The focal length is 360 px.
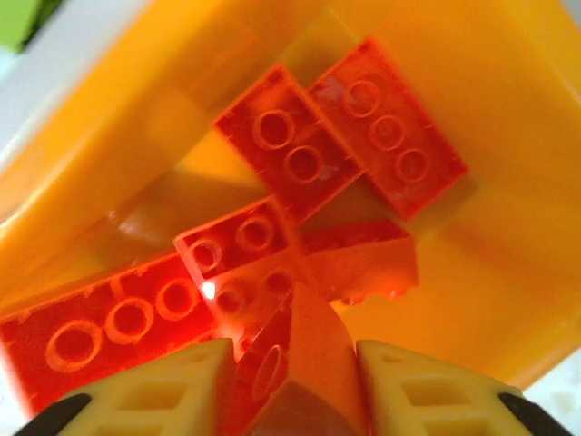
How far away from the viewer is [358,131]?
0.136 meters

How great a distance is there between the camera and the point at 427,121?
13.8 cm

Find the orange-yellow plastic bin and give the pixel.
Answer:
[508, 182]

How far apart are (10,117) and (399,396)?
0.579ft

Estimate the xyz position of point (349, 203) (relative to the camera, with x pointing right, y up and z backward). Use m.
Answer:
(0.025, 0.008, -0.153)

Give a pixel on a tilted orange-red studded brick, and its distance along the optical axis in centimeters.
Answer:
(304, 318), 8.5 centimeters

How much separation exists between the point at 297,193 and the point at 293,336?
67mm

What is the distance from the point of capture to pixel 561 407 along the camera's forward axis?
179mm

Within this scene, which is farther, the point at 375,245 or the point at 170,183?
the point at 170,183

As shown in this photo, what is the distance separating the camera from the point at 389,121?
0.136m

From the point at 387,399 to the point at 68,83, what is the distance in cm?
16.2

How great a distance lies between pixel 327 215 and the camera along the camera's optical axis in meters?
0.154

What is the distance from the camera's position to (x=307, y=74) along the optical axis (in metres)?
0.143

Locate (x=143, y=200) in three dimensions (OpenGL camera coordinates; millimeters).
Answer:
(-61, 9, -149)

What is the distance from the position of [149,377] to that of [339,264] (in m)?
0.073

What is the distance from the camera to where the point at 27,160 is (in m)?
0.079

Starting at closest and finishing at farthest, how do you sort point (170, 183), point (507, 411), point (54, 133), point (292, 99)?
point (507, 411)
point (54, 133)
point (292, 99)
point (170, 183)

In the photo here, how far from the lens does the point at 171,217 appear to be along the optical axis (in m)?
0.153

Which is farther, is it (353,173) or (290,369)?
(353,173)
